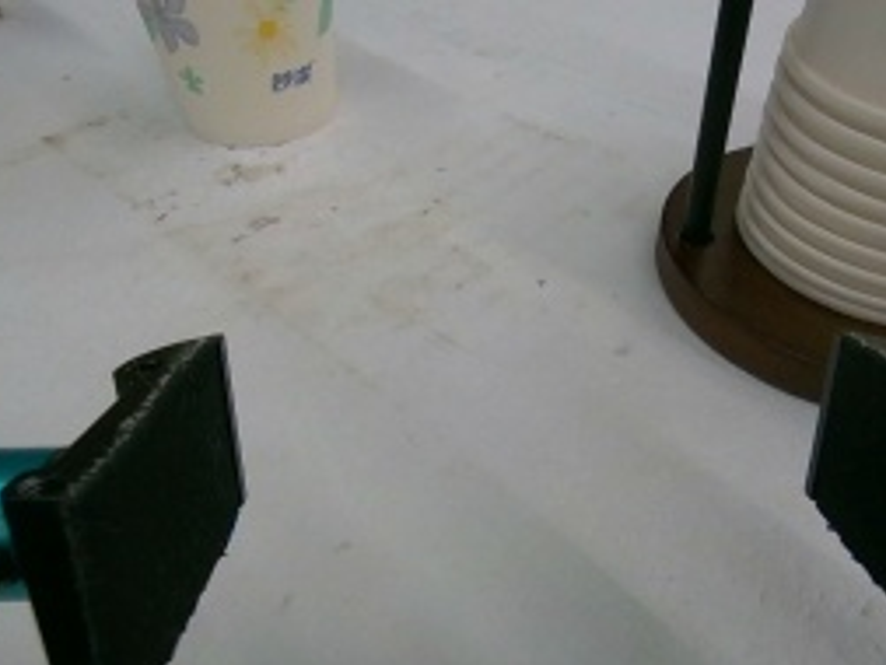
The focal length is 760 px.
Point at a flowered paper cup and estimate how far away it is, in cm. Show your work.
Pixel: (246, 50)
Edges: (166, 73), (334, 73)
Apparent span = 334 - 166 = 168 px
Actual span ≈ 5.3 cm
Distance = focal length * actual span / apparent span = 760 * 5.3 / 168 = 24.0 cm
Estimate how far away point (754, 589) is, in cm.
13.6
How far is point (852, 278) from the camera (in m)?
0.163
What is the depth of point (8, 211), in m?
0.225
